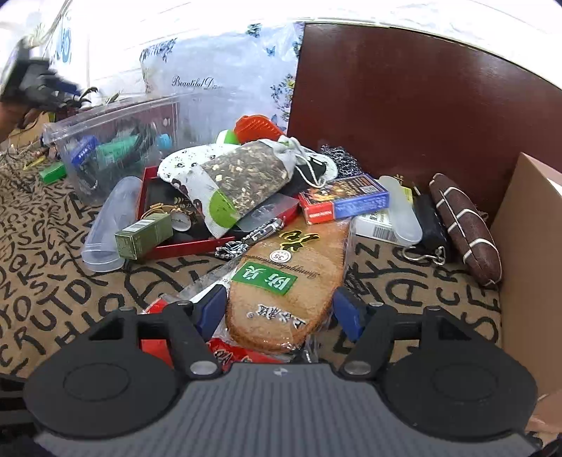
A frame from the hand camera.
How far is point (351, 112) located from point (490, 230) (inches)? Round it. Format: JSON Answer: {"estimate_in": 10}
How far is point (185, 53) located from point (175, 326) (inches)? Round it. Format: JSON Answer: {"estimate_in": 22}
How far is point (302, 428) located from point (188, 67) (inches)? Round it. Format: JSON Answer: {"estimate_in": 23}
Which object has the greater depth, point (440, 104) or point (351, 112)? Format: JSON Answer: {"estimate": "point (351, 112)"}
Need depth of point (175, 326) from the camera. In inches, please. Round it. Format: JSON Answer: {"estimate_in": 3}
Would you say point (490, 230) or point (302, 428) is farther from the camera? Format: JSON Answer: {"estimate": "point (490, 230)"}
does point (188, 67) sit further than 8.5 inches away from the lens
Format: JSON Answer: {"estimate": true}
